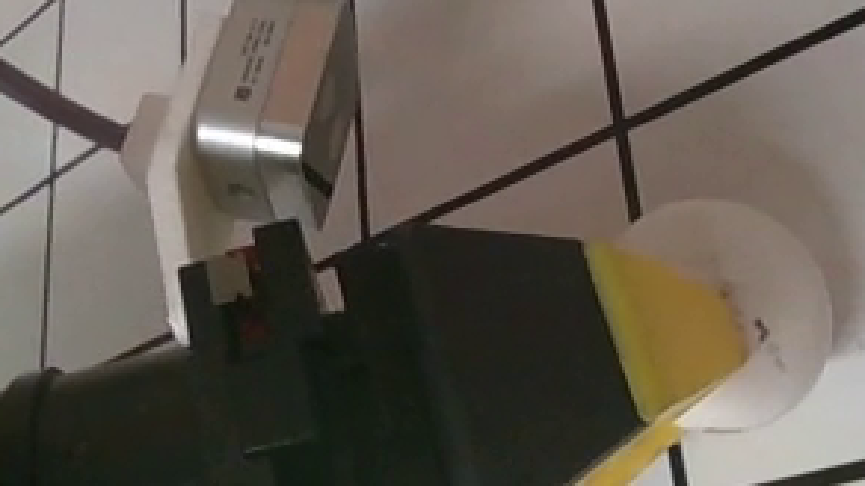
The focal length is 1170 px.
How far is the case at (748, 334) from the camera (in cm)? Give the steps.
Actual size ≈ 4.7 cm
Edges: (699, 200), (778, 415)
Apparent size = √((778 - 699)² + (415 - 200)²) = 229 px
Depth = focal length · actual size / apparent size = 1170 · 4.7 / 229 = 24.0 cm
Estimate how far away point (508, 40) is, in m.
0.35
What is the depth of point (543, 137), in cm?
33.2
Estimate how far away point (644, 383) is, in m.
0.20
